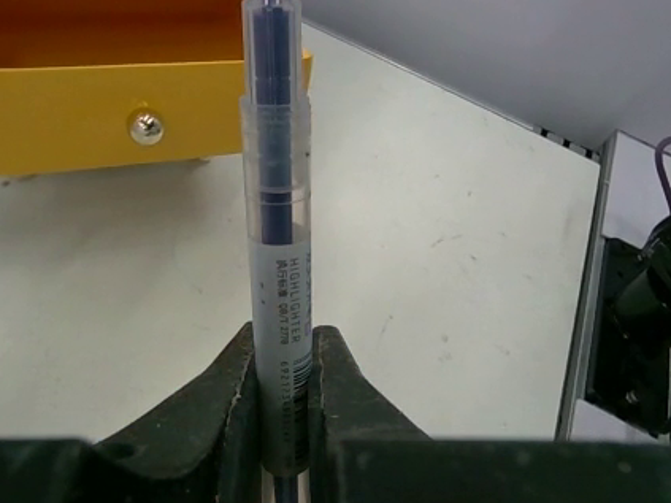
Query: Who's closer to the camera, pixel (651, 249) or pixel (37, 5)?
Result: pixel (37, 5)
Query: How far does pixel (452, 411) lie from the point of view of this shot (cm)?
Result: 47.8
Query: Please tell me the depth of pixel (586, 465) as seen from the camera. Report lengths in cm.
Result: 3.4
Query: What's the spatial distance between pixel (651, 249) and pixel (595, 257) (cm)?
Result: 12.1
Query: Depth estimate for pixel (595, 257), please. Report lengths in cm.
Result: 62.2
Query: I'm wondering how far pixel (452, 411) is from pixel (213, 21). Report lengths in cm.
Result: 34.9
